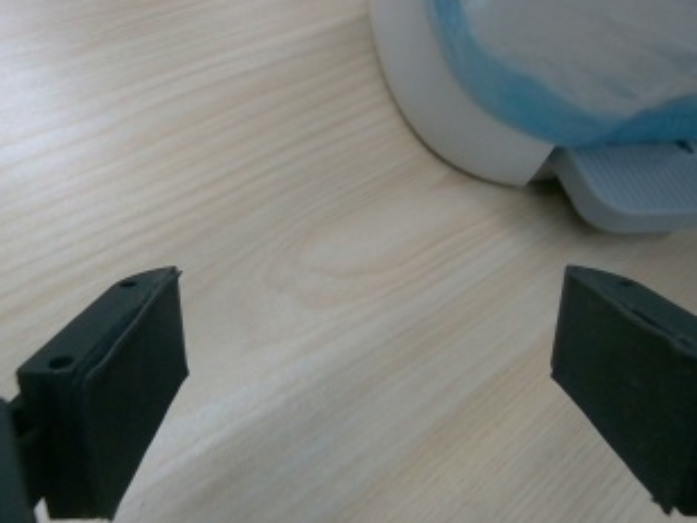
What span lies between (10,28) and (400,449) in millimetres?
254

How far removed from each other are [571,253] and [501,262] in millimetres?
31

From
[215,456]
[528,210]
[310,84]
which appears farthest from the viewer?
[310,84]

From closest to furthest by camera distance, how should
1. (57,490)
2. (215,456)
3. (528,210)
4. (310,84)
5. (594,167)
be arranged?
1. (57,490)
2. (215,456)
3. (594,167)
4. (528,210)
5. (310,84)

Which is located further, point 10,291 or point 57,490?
point 10,291

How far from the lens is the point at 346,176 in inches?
7.91

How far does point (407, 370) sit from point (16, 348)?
4.78 inches

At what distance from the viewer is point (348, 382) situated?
15.4cm

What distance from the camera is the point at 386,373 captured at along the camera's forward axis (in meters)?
0.16

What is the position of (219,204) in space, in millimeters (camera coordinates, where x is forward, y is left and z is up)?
(186, 49, 22)

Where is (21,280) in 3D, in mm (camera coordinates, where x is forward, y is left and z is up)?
(158, 109, -6)

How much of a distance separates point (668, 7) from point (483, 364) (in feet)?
0.36

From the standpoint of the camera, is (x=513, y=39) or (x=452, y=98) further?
(x=452, y=98)

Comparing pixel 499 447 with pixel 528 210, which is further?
pixel 528 210

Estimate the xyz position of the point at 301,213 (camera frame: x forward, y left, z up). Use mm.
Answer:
(188, 18, 19)

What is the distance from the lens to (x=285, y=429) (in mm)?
144

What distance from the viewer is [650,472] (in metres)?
0.07

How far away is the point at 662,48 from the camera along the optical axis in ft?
0.41

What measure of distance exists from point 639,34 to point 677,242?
4.42 inches

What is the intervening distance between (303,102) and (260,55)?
0.04 m

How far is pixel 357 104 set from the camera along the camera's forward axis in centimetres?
22.7

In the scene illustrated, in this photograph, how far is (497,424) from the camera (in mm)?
153

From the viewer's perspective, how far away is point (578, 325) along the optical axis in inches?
3.36
